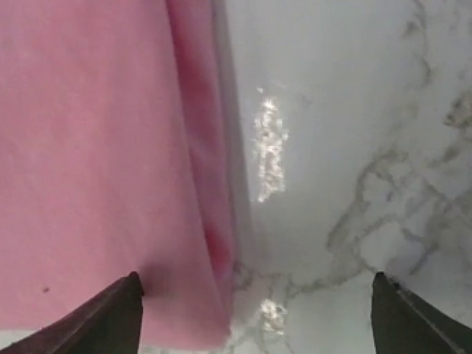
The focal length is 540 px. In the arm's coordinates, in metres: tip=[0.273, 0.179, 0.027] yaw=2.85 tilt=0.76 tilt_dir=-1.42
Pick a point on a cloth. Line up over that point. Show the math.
Cloth: at (25, 145)
Where the gripper would land: (276, 275)
Error right in the image ~ -0.075 m
Error up in the image ~ 0.039 m
Image right, in the arm's axes = (cos(yaw), sin(yaw)) = (cos(2.85), sin(2.85)) = (-0.958, 0.287)
Image up, in the arm's axes = (-sin(yaw), cos(yaw)) = (-0.287, -0.958)
Move = error right * image right + error up * image up = -0.075 * (-0.958, 0.287) + 0.039 * (-0.287, -0.958) = (0.061, -0.059) m
New position = tip + move = (0.273, 0.179) + (0.061, -0.059) = (0.334, 0.120) m
Length of the move = sqrt(0.061**2 + (-0.059)**2) = 0.085 m
Already lined up (within 0.02 m)? 0.085 >= 0.02, so no
